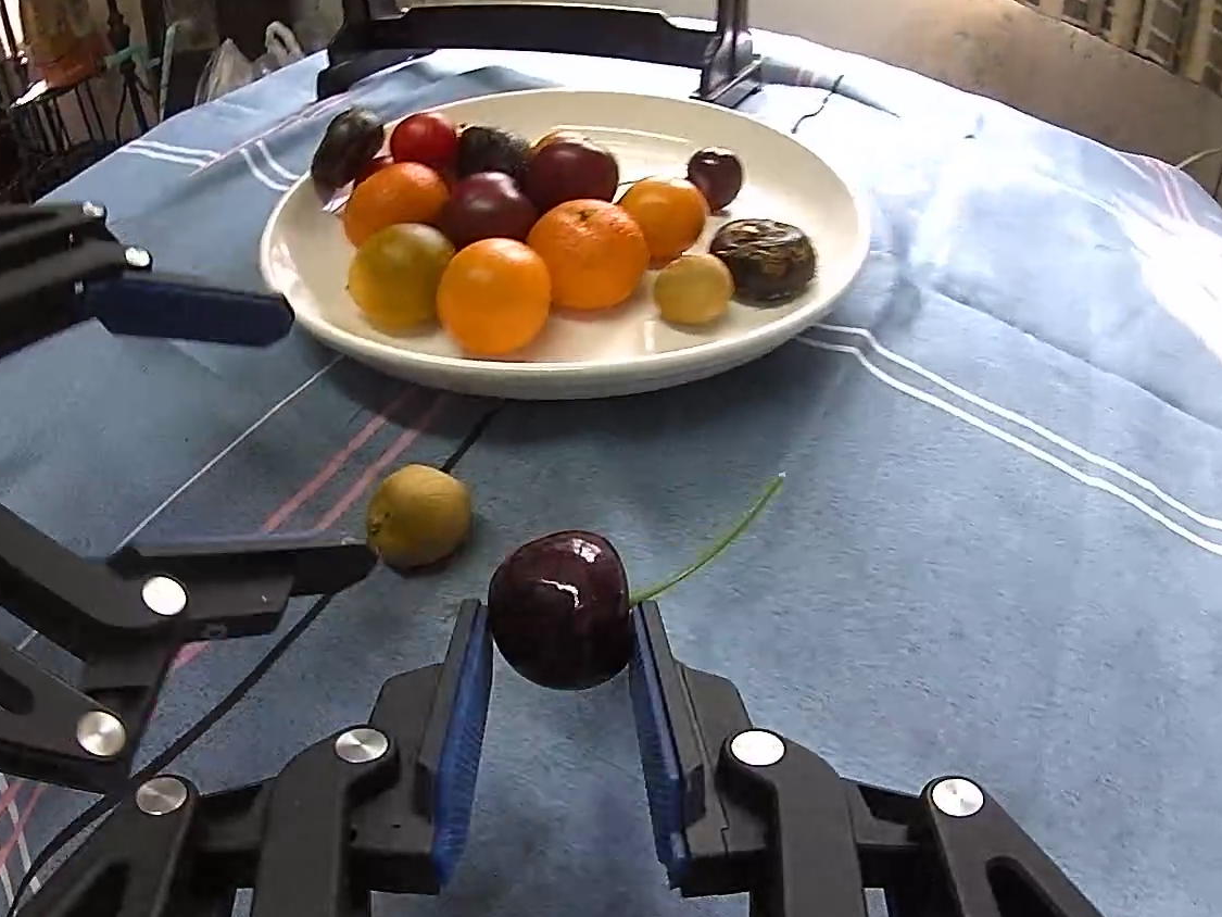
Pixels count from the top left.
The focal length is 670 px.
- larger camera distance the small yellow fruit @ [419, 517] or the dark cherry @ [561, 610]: The small yellow fruit
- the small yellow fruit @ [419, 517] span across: 2.8 centimeters
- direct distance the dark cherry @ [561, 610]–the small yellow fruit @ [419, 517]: 6.4 centimeters
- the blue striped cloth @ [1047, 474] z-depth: 18.8 centimeters
